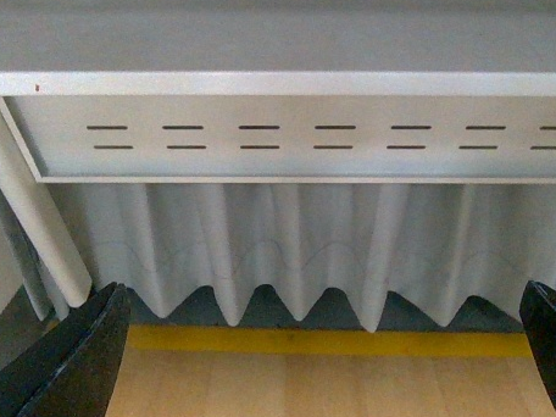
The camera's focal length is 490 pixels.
(1) What is the distance between pixel (522, 217) and pixel (429, 212), measured point to point, in cm?
Solution: The distance is about 13.2 centimetres.
(2) Could you work out the distance between pixel (257, 292) and pixel (44, 292), in cm?
Solution: roughly 33.9 centimetres
(3) depth of pixel (257, 292)
Report lengths in cm.
Solution: Around 81.0 centimetres.
(4) Estimate depth: pixel (81, 249). Report lengths in cm.
Solution: Roughly 76.6 centimetres.
(5) How far does the camera sit from pixel (429, 212), in cm?
Solution: Depth: 70.1 centimetres.
(6) what depth is pixel (39, 383) at
Report lengths in cm.
Solution: Somewhere near 7.1 centimetres.
(7) How far does the camera sit from pixel (160, 288), in cm?
Solution: Estimated at 76.4 centimetres.
(8) How far into the scene is pixel (522, 217), counting from the camera, in cm?
Solution: 69.8 centimetres.
